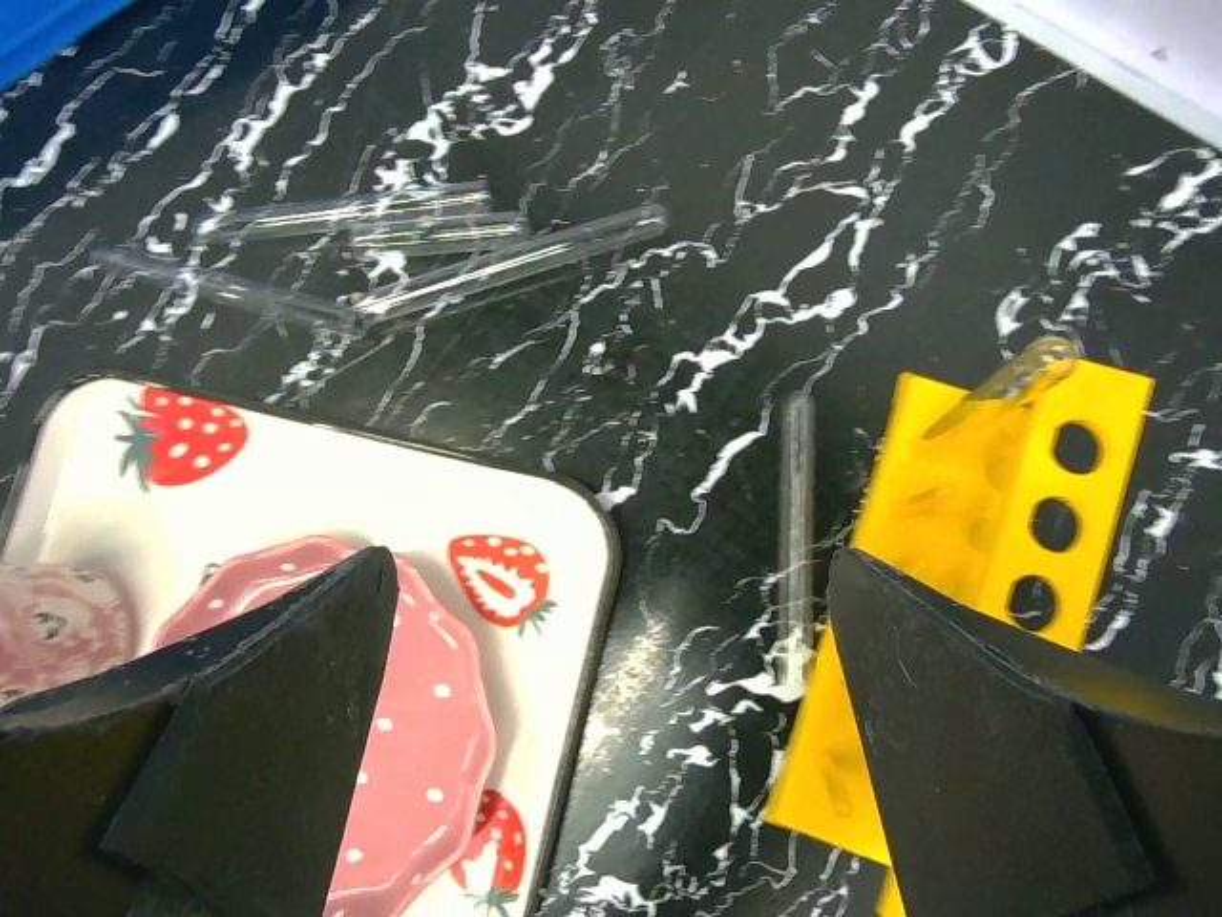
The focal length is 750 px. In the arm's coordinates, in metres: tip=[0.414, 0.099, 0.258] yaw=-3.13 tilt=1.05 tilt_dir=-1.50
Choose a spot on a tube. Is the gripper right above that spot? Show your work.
Tube: at (308, 218)
Spot straight below the gripper: (665, 587)
Error right in the image ≈ -0.210 m
Error up in the image ≈ 0.218 m
Image right, in the arm's axes = (cos(yaw), sin(yaw)) = (cos(-3.13), sin(-3.13)) = (-1.000, -0.012)
Image up, in the arm's axes = (-sin(yaw), cos(yaw)) = (0.012, -1.000)
Move = error right × image right + error up × image up = -0.210 × (-1.000, -0.012) + 0.218 × (0.012, -1.000) = (0.213, -0.215) m
Target = tip + move = (0.414, 0.099) + (0.213, -0.215) = (0.627, -0.116) m
Length of the move = √(0.213² + (-0.215)²) = 0.303 m
Lined up (within 0.02 m)? 0.303 ≥ 0.02, so no
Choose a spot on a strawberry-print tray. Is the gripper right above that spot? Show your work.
Strawberry-print tray: at (149, 482)
Spot straight below the gripper: (665, 587)
Error right in the image ≈ -0.298 m
Error up in the image ≈ 0.060 m
Image right, in the arm's axes = (cos(yaw), sin(yaw)) = (cos(-3.13), sin(-3.13)) = (-1.000, -0.012)
Image up, in the arm's axes = (-sin(yaw), cos(yaw)) = (0.012, -1.000)
Move = error right × image right + error up × image up = -0.298 × (-1.000, -0.012) + 0.060 × (0.012, -1.000) = (0.299, -0.056) m
Target = tip + move = (0.414, 0.099) + (0.299, -0.056) = (0.713, 0.043) m
Length of the move = √(0.299² + (-0.056)²) = 0.304 m
Lined up (within 0.02 m)? 0.304 ≥ 0.02, so no
